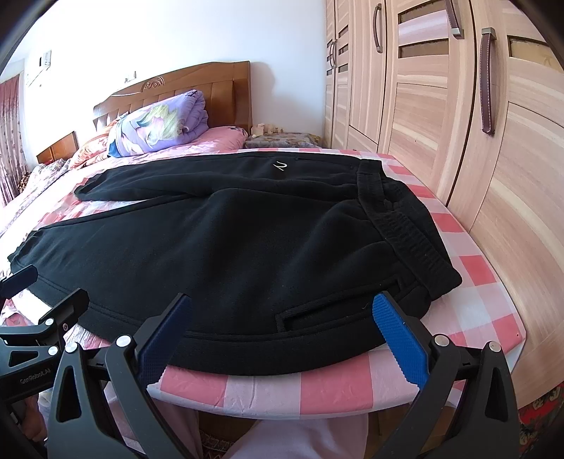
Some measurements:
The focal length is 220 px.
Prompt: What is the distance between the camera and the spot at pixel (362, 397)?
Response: 12.0 cm.

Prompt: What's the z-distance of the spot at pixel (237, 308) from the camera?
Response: 17.9 cm.

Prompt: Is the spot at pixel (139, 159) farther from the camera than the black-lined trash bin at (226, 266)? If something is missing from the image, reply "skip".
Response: skip

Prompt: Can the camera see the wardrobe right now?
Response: Yes.

